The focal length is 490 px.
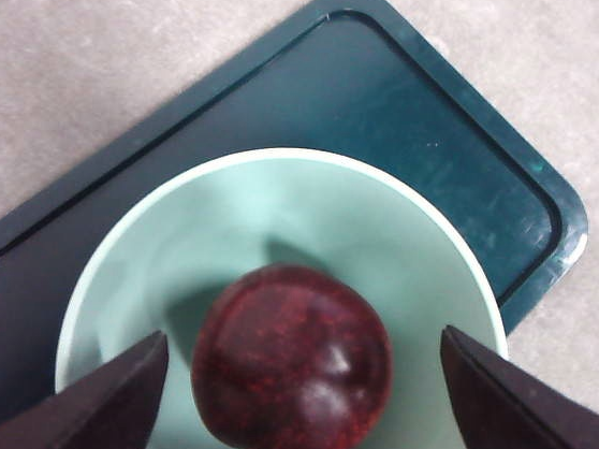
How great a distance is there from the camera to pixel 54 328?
180 millimetres

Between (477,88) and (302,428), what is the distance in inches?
6.93

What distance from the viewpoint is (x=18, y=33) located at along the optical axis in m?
0.21

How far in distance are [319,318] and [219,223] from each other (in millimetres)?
54

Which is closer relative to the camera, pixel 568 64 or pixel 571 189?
pixel 571 189

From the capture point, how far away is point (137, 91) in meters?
0.21

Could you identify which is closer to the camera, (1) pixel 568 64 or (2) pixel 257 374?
(2) pixel 257 374

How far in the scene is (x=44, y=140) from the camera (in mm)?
201

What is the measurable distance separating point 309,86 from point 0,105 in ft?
0.42

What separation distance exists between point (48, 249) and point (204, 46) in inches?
4.29

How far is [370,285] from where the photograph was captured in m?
0.18

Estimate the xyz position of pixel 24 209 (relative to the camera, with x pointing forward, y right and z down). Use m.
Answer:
(0.188, -0.105, -0.006)

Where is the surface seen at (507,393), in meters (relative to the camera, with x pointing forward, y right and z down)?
(0.088, 0.038, 0.031)

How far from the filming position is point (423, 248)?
156mm

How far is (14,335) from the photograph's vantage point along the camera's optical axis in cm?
17.8

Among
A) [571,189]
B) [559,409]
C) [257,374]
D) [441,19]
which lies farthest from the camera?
[441,19]

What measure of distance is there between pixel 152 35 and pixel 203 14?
0.083 ft

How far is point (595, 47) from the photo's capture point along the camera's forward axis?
244 mm

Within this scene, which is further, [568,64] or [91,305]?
[568,64]

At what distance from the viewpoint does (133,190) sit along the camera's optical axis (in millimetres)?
197

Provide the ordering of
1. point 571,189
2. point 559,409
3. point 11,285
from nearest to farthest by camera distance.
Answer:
point 559,409
point 11,285
point 571,189

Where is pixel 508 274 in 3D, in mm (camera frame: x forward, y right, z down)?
(203, 87, 21)
